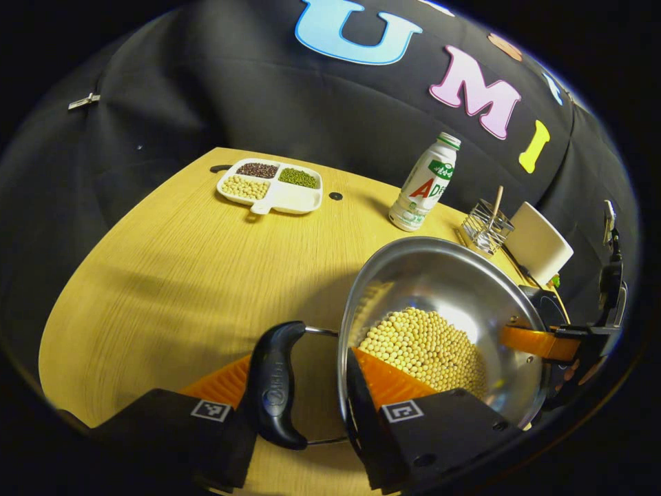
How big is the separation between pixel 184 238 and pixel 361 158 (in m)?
0.500

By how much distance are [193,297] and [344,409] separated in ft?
0.495

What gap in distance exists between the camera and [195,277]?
169mm

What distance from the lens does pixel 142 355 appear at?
0.314ft

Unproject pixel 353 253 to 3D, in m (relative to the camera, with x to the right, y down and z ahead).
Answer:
(0.029, 0.007, 0.277)

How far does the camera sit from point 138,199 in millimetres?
434

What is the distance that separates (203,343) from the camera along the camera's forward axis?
12.9 centimetres

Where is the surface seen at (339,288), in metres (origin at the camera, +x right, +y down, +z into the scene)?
(0.009, 0.047, 0.224)

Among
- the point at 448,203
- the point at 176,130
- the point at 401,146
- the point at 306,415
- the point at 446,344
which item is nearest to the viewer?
the point at 306,415

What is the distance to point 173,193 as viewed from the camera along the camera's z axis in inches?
9.60

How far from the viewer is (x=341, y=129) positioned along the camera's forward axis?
48.4cm

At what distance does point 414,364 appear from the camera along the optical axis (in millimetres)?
171

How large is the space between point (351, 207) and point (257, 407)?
1.172 feet

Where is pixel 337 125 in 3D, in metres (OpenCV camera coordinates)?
(0.024, -0.349, 0.473)

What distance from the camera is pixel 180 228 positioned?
0.668 feet

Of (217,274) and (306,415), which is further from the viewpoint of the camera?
(217,274)

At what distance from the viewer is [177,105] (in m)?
0.320

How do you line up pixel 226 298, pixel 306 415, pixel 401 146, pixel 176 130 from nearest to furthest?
pixel 306 415 → pixel 226 298 → pixel 176 130 → pixel 401 146

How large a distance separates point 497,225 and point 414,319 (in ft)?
1.201

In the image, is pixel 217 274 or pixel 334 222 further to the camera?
pixel 334 222

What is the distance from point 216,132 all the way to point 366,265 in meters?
0.514

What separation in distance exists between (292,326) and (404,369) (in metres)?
0.127
